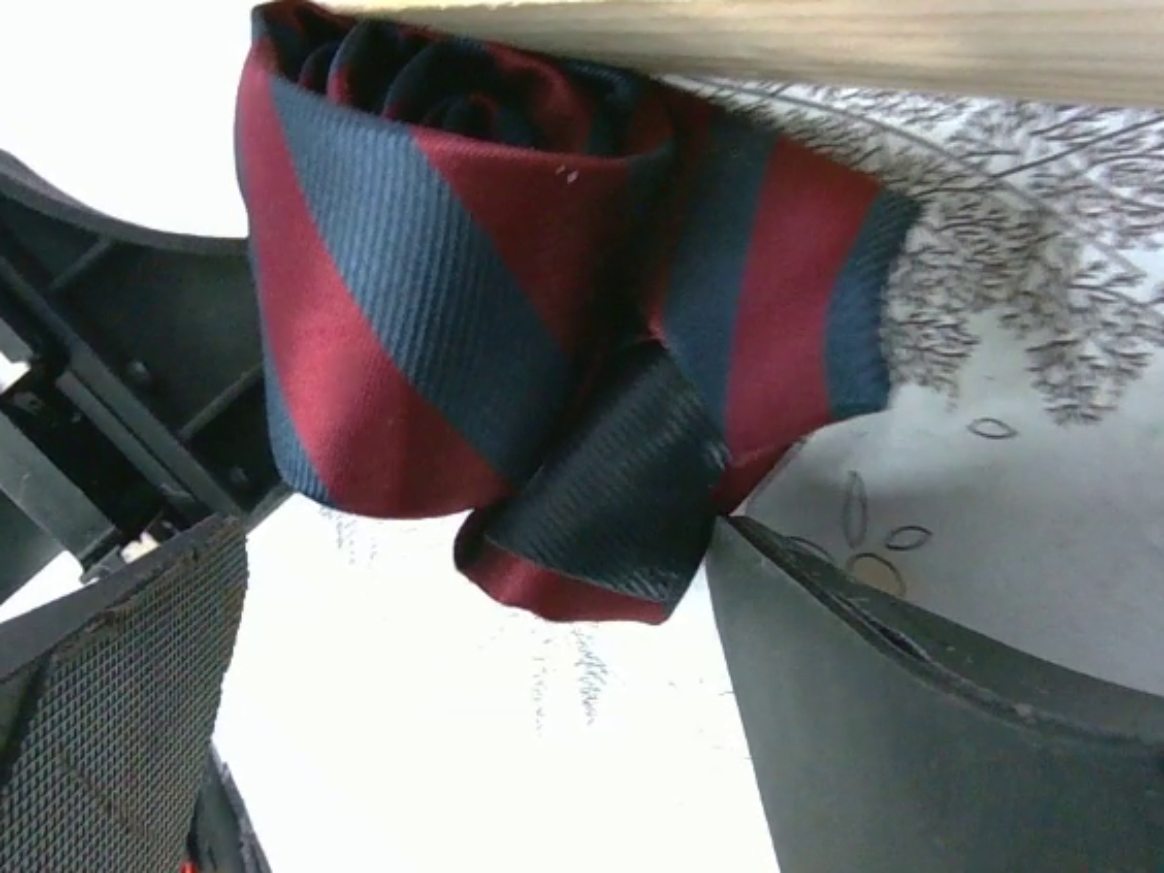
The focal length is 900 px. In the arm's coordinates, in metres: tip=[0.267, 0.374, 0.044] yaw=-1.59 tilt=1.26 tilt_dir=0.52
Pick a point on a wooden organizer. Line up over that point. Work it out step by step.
Wooden organizer: at (1117, 15)
Where the gripper would land: (480, 538)
Gap right in the image ≈ 0.098 m
Gap up in the image ≈ 0.043 m
Image right, in the arm's axes = (cos(yaw), sin(yaw)) = (cos(-1.59), sin(-1.59)) = (-0.019, -1.000)
Image up, in the arm's axes = (-sin(yaw), cos(yaw)) = (1.000, -0.019)
Move = gap right × image right + gap up × image up = 0.098 × (-0.019, -1.000) + 0.043 × (1.000, -0.019) = (0.041, -0.099) m
Goal = tip + move = (0.267, 0.374) + (0.041, -0.099) = (0.308, 0.275) m
Length of the move = √(0.041² + (-0.099)²) = 0.107 m
Lined up before moving (within 0.02 m)? 0.107 ≥ 0.02, so no
